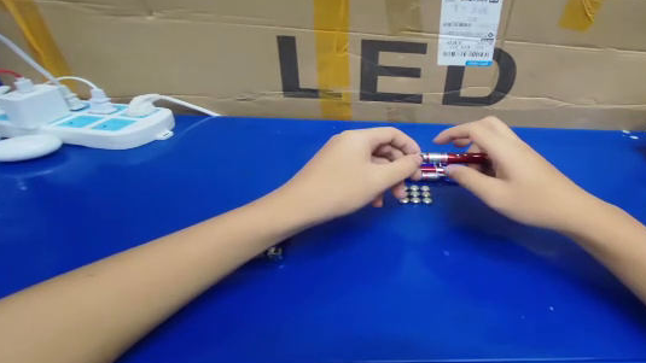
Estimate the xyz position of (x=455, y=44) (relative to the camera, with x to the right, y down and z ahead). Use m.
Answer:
(0.168, -0.231, 0.440)

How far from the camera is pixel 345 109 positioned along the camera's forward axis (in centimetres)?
56.2

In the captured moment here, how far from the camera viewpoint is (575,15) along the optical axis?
1.214ft

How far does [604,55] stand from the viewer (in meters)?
0.41

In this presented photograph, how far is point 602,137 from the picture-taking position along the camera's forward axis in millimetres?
525

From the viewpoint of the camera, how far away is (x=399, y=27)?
1.446 ft

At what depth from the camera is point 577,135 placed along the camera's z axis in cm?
55.5

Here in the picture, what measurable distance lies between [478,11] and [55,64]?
0.57 m

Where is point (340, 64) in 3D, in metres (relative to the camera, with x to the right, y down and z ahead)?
(0.019, -0.209, 0.504)

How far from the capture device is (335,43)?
478mm

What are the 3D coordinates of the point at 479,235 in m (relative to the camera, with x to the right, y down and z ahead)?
(0.146, 0.069, 0.364)

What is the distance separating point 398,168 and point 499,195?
82 millimetres

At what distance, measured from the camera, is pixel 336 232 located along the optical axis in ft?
1.25

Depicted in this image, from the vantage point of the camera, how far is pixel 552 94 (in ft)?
1.56
